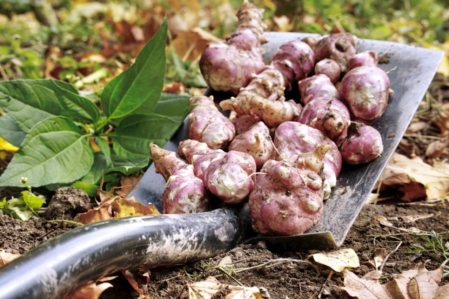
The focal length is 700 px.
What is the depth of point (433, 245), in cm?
57.8
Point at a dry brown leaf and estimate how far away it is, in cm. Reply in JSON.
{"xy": [91, 289], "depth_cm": 46.2}
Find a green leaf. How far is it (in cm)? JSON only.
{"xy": [139, 79], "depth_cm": 70.9}
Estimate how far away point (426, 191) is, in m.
0.71
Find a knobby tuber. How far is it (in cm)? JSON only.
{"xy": [288, 195], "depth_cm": 55.3}
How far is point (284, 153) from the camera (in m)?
0.61
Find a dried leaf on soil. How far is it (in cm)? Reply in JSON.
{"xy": [217, 287], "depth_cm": 50.1}
